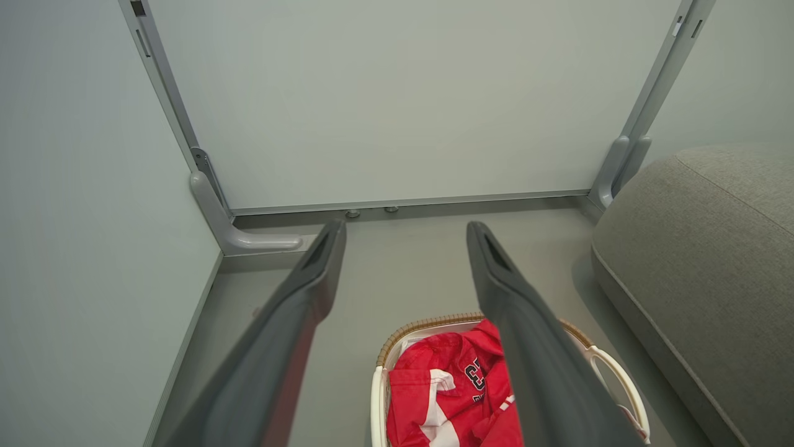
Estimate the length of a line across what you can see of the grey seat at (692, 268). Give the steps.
Real size ≈ 40.1 cm
Edge pixels: (692, 149), (692, 413)
Apparent size = 413 - 149 = 264 px
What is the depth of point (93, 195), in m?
0.300
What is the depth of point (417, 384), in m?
0.372
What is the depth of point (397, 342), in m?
0.399
